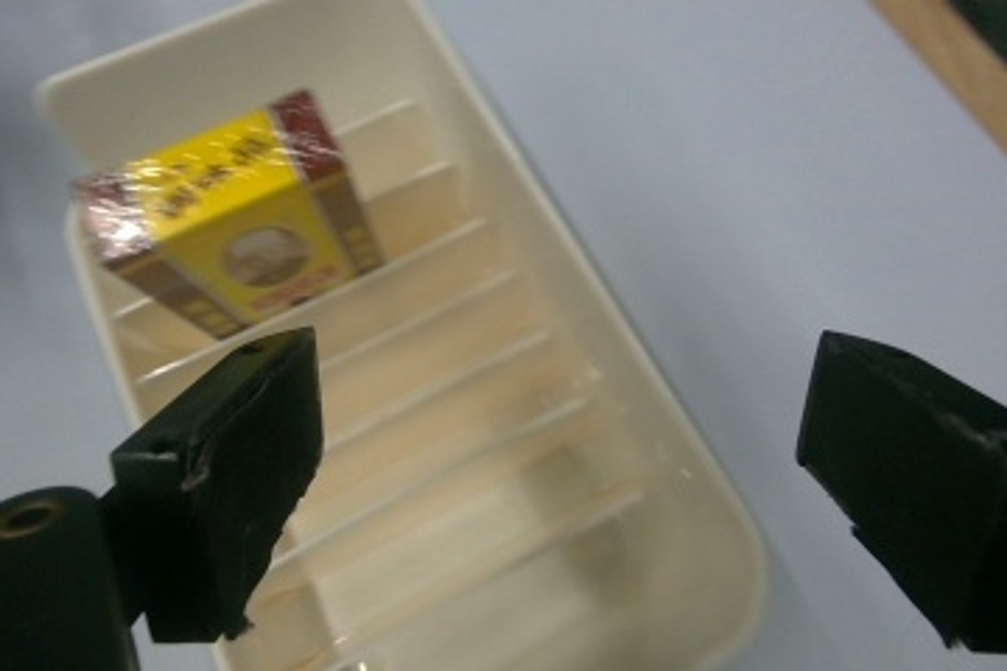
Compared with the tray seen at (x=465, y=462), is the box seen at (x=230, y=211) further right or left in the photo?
Left.
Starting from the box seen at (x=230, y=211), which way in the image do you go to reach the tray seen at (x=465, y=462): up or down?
Down.
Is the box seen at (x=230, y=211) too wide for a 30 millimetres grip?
Yep.
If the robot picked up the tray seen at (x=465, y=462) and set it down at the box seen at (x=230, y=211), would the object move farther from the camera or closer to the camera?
Closer.
